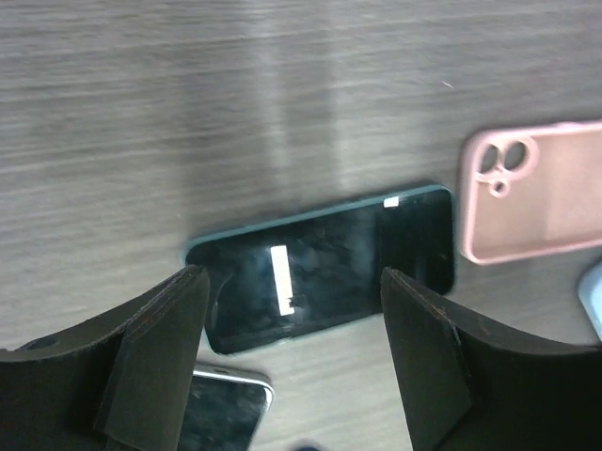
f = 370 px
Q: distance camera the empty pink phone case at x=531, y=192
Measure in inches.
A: 8.6 inches
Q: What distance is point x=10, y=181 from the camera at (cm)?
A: 15.7 centimetres
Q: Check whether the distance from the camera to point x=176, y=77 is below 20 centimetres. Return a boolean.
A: true
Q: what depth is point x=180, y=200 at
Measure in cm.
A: 17.6 centimetres
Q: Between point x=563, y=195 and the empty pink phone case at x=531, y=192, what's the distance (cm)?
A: 2.5 centimetres
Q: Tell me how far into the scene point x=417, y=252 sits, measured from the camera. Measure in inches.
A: 8.1 inches
